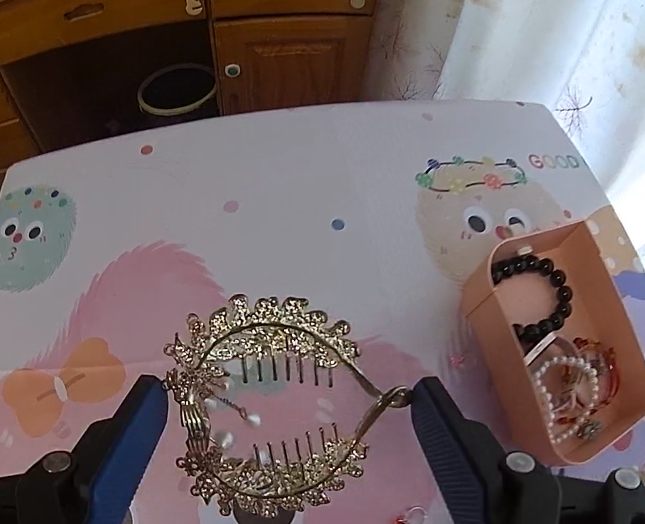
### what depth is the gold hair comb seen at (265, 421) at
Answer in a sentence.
In this image, the depth of the gold hair comb seen at (265, 421) is roughly 25.6 centimeters.

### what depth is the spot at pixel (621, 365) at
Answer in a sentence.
In this image, the depth of the spot at pixel (621, 365) is roughly 28.0 centimeters.

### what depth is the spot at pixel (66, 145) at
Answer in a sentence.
In this image, the depth of the spot at pixel (66, 145) is roughly 98.2 centimeters.

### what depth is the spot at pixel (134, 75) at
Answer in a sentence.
In this image, the depth of the spot at pixel (134, 75) is roughly 104.1 centimeters.

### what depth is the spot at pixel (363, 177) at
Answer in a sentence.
In this image, the depth of the spot at pixel (363, 177) is roughly 36.8 centimeters.

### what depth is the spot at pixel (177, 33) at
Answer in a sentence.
In this image, the depth of the spot at pixel (177, 33) is roughly 75.7 centimeters.

